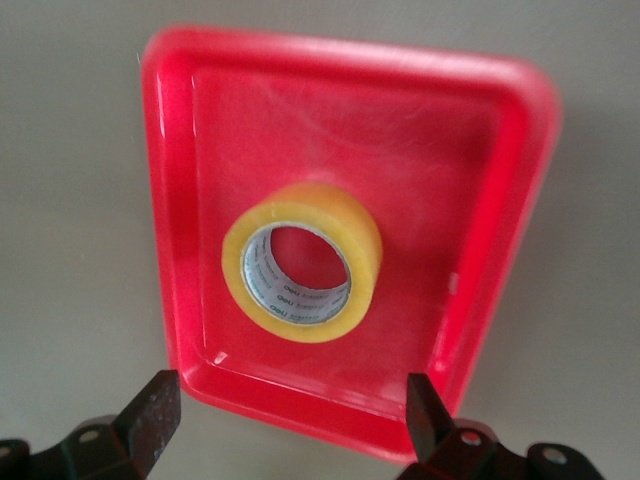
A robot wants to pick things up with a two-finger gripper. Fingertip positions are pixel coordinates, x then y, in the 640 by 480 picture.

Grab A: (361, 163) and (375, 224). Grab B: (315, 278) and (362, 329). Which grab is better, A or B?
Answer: B

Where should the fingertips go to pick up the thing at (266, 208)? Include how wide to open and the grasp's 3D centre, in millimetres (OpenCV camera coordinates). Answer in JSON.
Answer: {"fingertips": [[233, 210], [281, 242]], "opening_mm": 45, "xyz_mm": [-50, -12, 300]}

